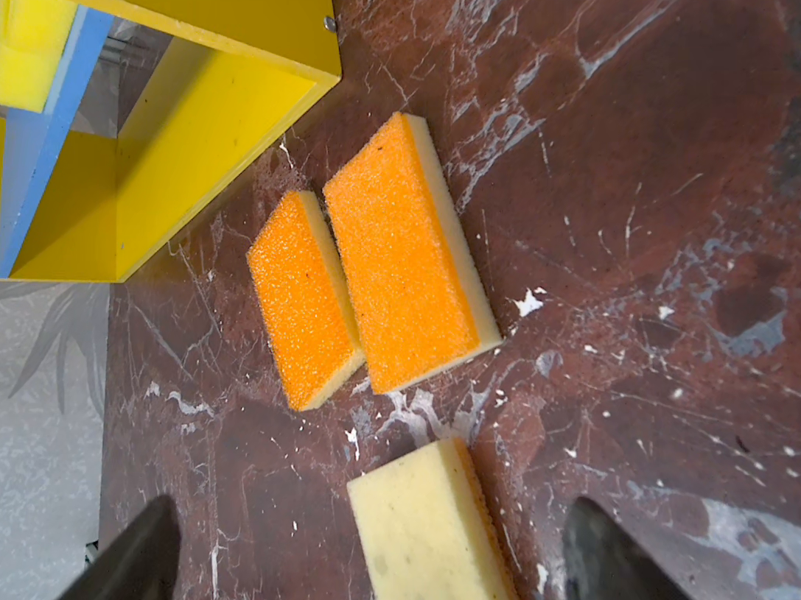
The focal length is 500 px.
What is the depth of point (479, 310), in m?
0.215
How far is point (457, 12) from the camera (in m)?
0.250
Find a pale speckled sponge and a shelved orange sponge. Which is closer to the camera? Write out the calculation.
Pale speckled sponge: pixel (444, 590), depth ≈ 20.4 cm
Shelved orange sponge: pixel (415, 283), depth ≈ 23.2 cm
Depths: 20.4 < 23.2
Closer to the camera: pale speckled sponge
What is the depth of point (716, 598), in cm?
15.2
